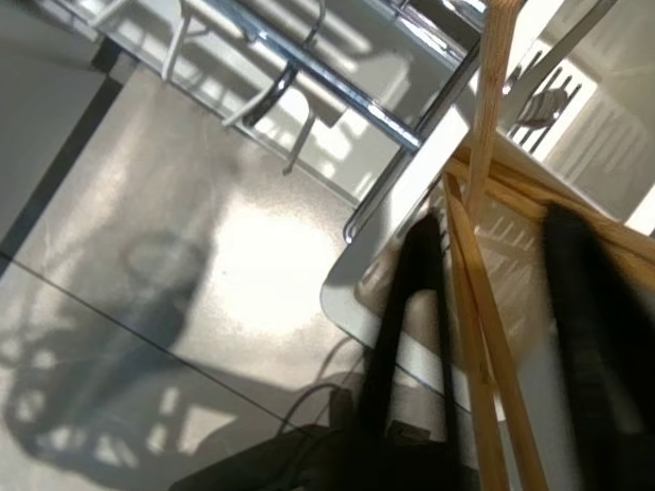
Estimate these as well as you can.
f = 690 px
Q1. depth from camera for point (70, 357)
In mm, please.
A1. 868

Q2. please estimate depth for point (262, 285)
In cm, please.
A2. 82.0

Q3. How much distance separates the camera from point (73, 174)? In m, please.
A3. 0.811

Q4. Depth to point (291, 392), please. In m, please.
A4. 0.854

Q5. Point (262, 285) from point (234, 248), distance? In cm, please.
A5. 5.3

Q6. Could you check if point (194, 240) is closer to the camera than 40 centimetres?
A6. No

